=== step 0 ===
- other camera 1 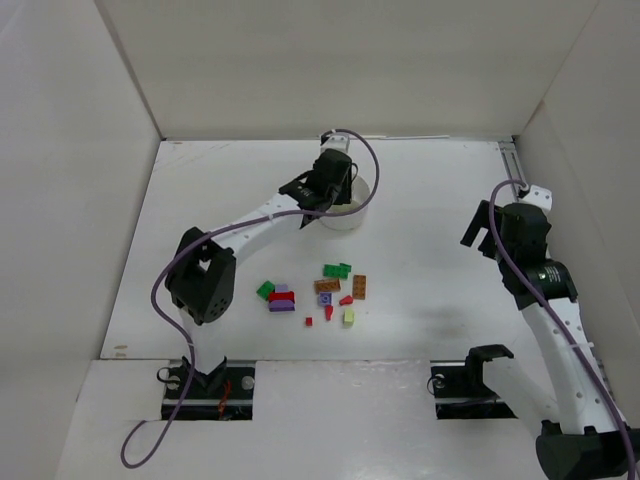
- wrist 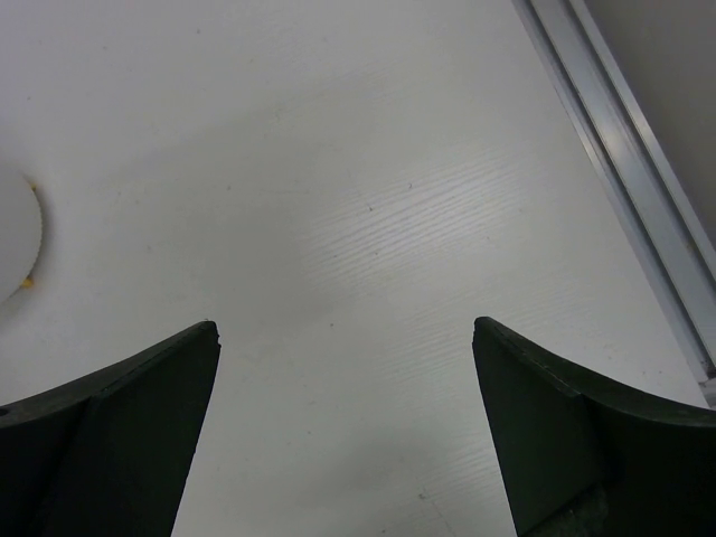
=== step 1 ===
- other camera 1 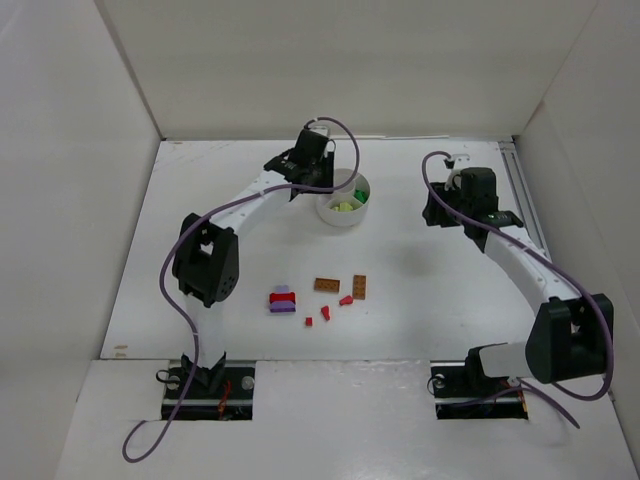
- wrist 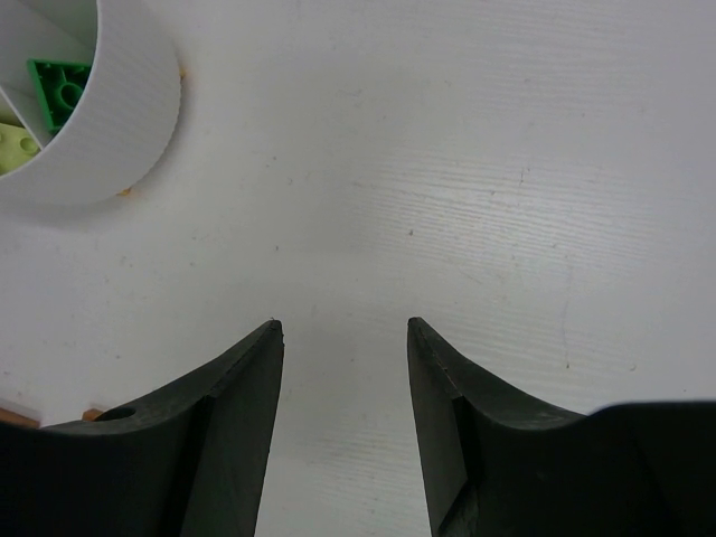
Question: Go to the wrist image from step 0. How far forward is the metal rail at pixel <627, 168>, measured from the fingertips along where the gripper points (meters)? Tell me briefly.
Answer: Roughly 0.206 m.

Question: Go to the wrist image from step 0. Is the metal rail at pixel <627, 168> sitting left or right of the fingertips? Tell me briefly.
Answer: Looks like right.

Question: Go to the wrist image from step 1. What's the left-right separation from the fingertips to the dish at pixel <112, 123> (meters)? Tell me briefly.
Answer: For the dish at pixel <112, 123>: 0.122 m left.

